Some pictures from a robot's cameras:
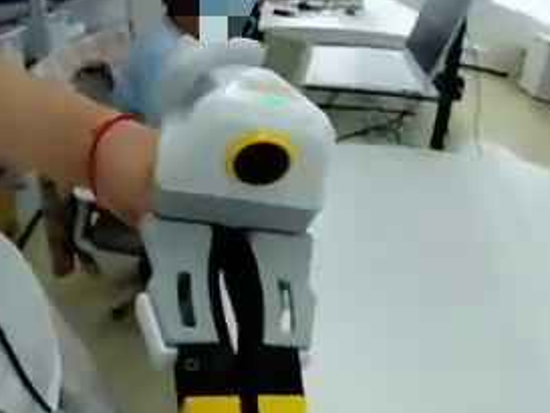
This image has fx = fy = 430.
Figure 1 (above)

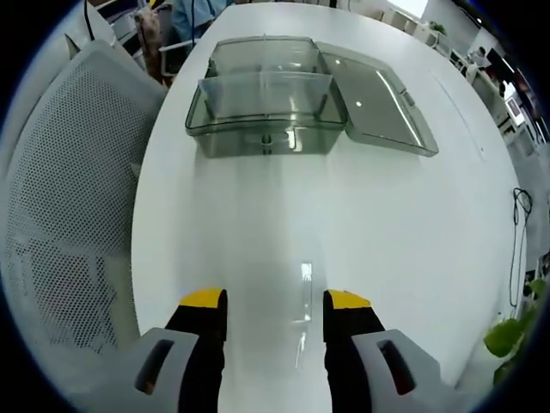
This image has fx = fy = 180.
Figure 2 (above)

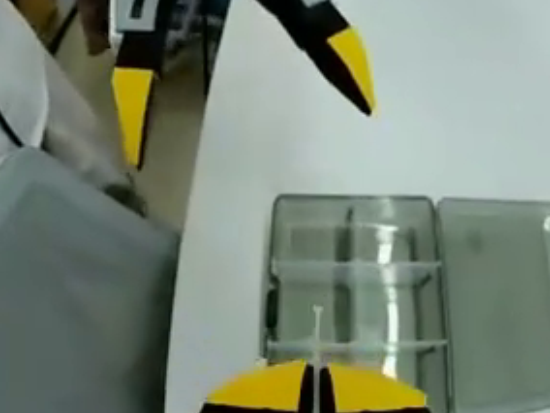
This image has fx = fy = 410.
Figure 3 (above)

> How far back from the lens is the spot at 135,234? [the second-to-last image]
Roughly 13.3 cm from the viewpoint.
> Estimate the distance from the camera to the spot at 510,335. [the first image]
Approximately 42.6 cm.
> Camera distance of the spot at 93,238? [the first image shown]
Roughly 114.9 cm.
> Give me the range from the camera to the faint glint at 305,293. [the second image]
Approximately 12.4 cm.
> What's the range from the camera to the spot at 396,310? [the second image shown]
11.8 cm or so.
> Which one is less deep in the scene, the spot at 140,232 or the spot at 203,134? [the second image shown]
the spot at 203,134
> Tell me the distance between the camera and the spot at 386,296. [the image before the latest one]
The camera is 12.2 cm from the spot at 386,296.
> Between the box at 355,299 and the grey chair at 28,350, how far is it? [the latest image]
About 23.6 cm apart.
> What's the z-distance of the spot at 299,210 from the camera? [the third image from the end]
Roughly 19.2 cm from the viewpoint.
